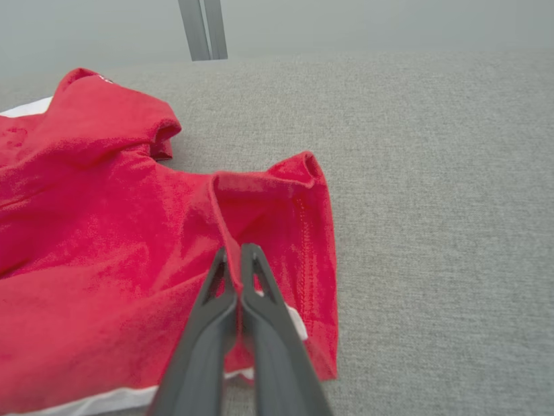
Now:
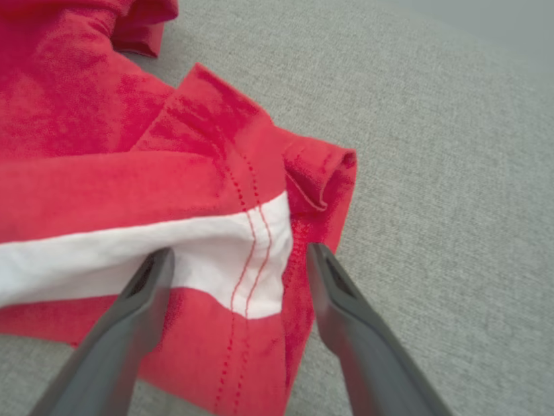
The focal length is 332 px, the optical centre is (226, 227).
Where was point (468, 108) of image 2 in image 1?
[394, 109]
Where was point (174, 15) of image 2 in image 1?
[179, 129]
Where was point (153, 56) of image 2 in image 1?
[170, 158]
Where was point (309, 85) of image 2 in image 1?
[278, 137]
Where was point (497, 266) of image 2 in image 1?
[450, 206]
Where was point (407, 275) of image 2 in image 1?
[389, 233]
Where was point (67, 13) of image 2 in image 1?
[123, 152]
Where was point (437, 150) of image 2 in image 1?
[381, 147]
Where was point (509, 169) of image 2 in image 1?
[438, 140]
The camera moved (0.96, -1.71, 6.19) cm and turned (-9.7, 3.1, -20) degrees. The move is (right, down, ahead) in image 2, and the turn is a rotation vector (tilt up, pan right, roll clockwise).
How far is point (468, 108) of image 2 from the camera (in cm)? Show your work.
In image 1: (394, 109)
Lens distortion: small
Without the rotation = (394, 109) rotated by (9.7, -3.1, 20) degrees = (422, 113)
Shift in x = 422 − 468 = -46 px
Pixels from centre = 422 − 226 = 196 px
Depth = (focal length × move right − pixels from centre × move ahead) / shift = (332 × 0.96 − 196 × 6.19) / (-46) = (318.72 − 1213.24) / (-46) = -894.52 / (-46) = 19.4 cm
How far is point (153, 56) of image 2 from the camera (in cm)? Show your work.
In image 1: (170, 158)
Lens distortion: small
Without the rotation = (170, 158) rotated by (9.7, -3.1, 20) degrees = (187, 77)
Shift in x = 187 − 153 = 34 px
Pixels from centre = 187 − 226 = -39 px
Depth = (focal length × move right − pixels from centre × move ahead) / shift = (332 × 0.96 − (-39) × 6.19) / 34 = (318.72 − (-241.41)) / 34 = 560.13 / 34 = 16.5 cm
